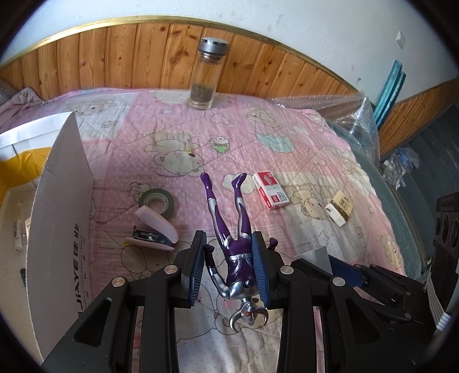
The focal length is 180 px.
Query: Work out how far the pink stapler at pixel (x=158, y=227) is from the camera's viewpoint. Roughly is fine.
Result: 18 cm.
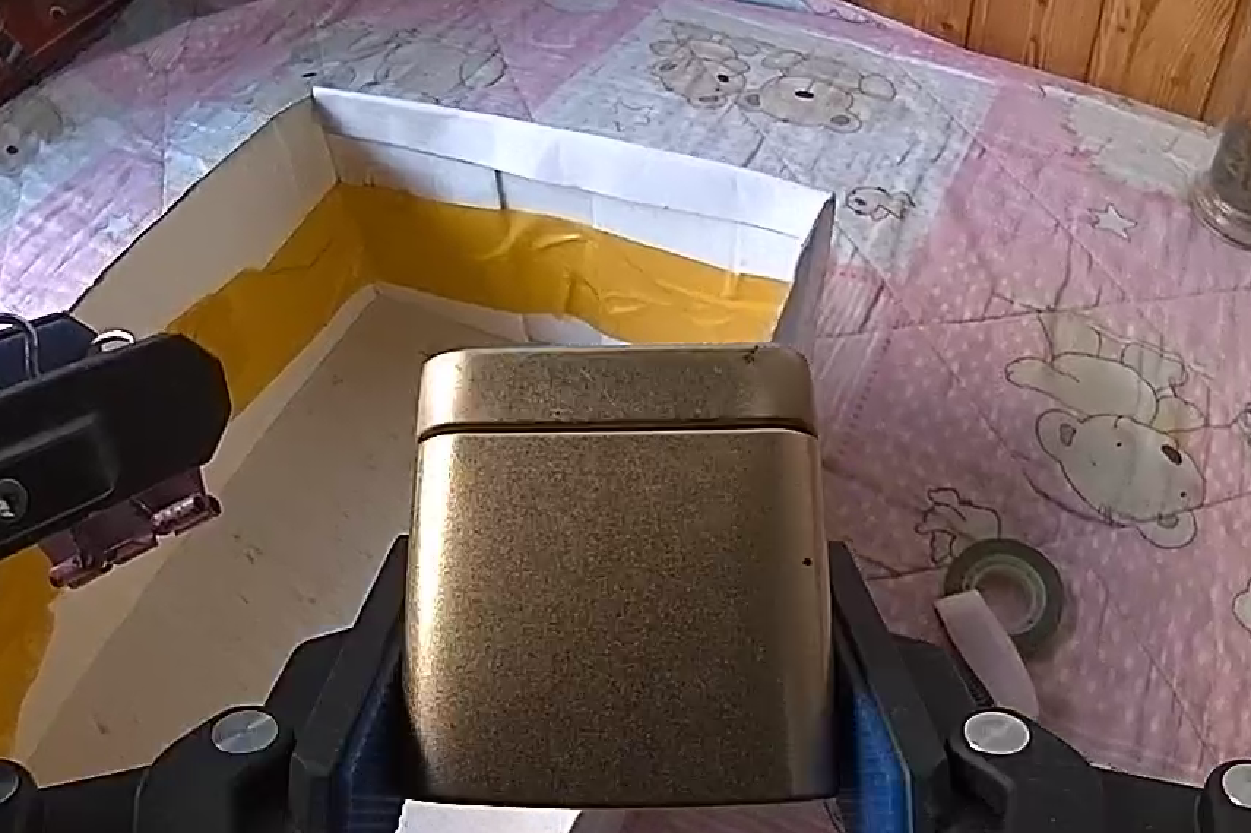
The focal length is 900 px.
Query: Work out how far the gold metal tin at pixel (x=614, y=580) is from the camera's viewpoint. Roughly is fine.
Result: 9 cm.
